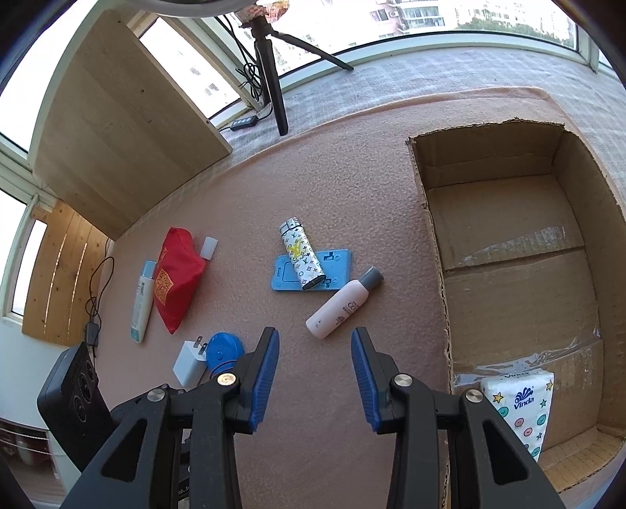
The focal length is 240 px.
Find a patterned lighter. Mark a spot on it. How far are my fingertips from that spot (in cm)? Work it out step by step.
Where the fingertips would meet: at (316, 338), depth ≈ 12.9 cm
Patterned lighter: at (301, 258), depth ≈ 21.4 cm
Ahead = object depth − fingertip depth = 21.4 − 12.9 = 8.5 cm
Right of the fingertips ≈ -1.3 cm
Down from the fingertips ≈ -4.9 cm
Total distance = √(ahead² + right² + down²) = √(8.5² + (-1.3)² + (-4.9)²) = 9.9 cm
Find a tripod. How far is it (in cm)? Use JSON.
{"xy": [273, 78], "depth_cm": 26.2}
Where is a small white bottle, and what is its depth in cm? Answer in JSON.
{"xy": [342, 307], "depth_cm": 18.4}
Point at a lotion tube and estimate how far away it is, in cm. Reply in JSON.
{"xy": [141, 299], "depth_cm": 32.4}
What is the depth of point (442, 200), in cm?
18.3
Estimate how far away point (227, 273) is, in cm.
27.7
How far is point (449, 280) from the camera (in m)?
0.17
